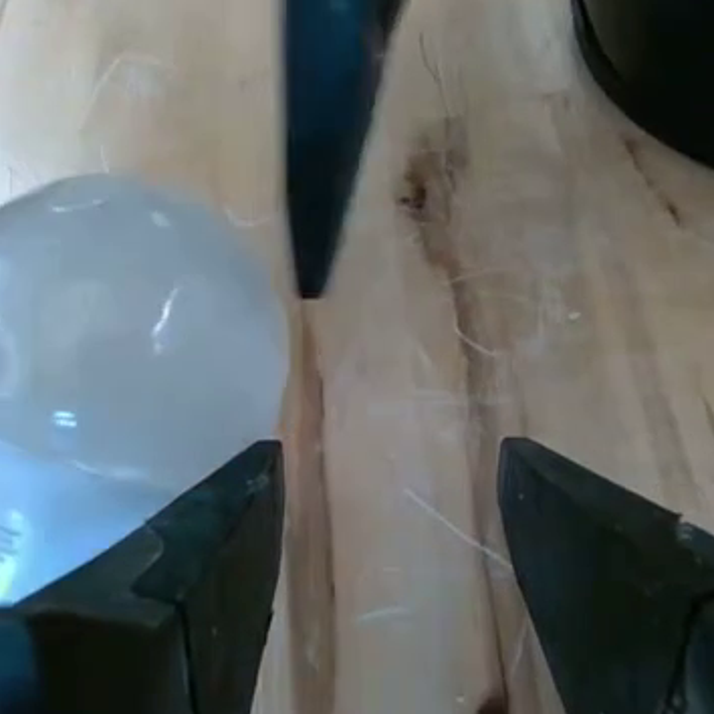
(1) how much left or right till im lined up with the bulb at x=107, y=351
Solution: 4.2 centimeters to the left
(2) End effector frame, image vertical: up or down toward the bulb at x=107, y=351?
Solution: Up
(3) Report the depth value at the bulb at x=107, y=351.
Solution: About 9.2 centimeters
